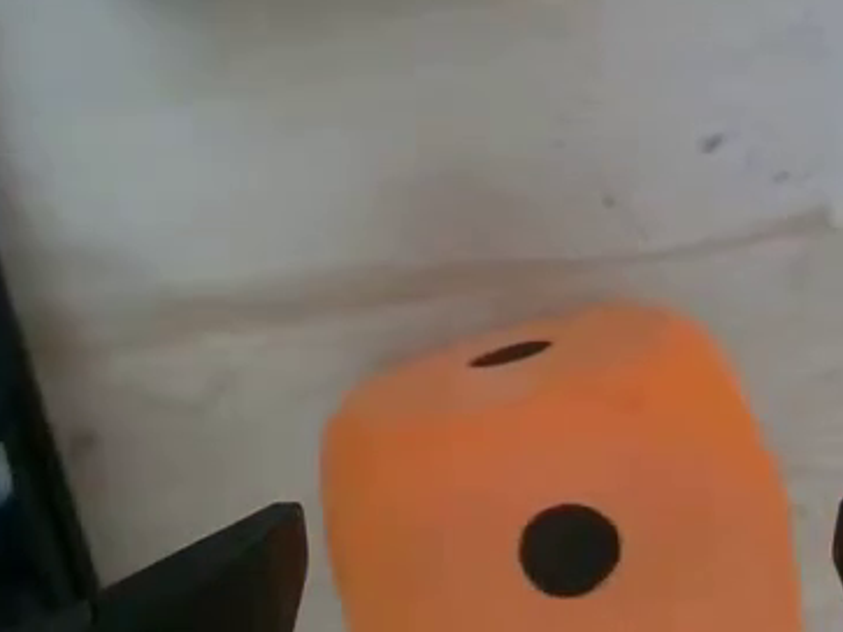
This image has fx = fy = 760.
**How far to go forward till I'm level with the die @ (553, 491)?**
About 1.8 centimeters, forward only.

